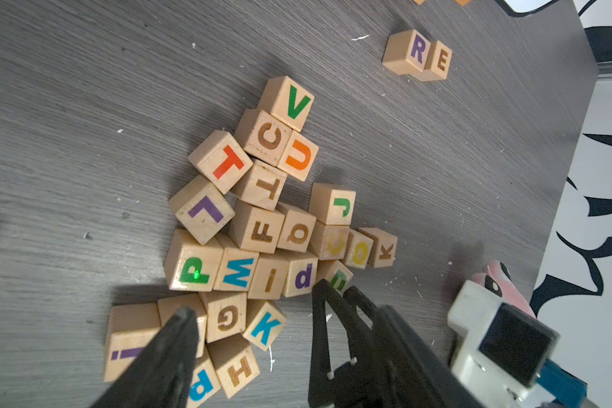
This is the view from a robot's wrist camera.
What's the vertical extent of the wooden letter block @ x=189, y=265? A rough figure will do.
~3 centimetres
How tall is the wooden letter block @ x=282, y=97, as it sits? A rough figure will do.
~3 centimetres
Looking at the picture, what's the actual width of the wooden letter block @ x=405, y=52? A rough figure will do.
~4 centimetres
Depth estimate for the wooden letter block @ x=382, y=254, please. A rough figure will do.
~28 centimetres
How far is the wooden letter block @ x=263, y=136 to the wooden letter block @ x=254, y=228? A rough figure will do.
~6 centimetres
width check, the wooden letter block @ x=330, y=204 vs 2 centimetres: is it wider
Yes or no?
yes
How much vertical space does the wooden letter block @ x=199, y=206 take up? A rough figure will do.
~3 centimetres
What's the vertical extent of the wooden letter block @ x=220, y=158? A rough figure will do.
~3 centimetres
